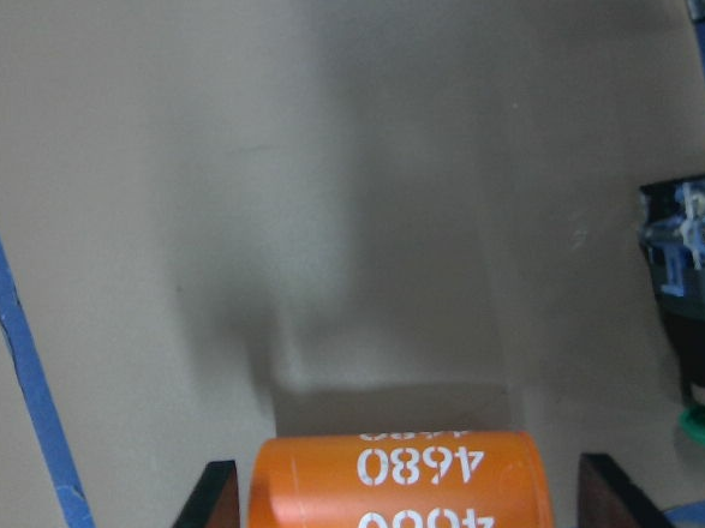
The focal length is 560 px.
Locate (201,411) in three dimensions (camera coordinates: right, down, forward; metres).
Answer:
(-0.051, 0.050, 0.189)

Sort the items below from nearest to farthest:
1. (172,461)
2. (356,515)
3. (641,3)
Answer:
1. (356,515)
2. (641,3)
3. (172,461)

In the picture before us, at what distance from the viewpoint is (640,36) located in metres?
0.167

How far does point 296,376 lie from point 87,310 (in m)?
0.074

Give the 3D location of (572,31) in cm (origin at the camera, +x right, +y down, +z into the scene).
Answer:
(6.6, -7.0, 16.8)

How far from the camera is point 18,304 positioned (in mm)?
190

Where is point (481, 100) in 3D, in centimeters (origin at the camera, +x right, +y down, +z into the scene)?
(4.0, -5.1, 17.2)

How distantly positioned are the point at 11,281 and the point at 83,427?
0.055 m

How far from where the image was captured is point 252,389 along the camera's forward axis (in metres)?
0.187

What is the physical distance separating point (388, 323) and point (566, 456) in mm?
74

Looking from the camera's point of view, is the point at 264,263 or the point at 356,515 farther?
the point at 264,263

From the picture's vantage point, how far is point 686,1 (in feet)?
0.540

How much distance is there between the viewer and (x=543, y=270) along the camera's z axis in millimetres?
176

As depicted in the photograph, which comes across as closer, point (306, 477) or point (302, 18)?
point (306, 477)

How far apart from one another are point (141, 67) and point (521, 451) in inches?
6.43

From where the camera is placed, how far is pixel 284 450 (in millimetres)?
160

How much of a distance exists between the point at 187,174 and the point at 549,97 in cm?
11.6

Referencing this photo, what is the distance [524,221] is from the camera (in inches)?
6.89

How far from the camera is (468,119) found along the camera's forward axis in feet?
0.567

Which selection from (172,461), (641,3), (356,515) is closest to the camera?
(356,515)

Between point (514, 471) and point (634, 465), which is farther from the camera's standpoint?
point (634, 465)

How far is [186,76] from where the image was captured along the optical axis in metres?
0.177

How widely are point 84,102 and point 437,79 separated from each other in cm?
11.3
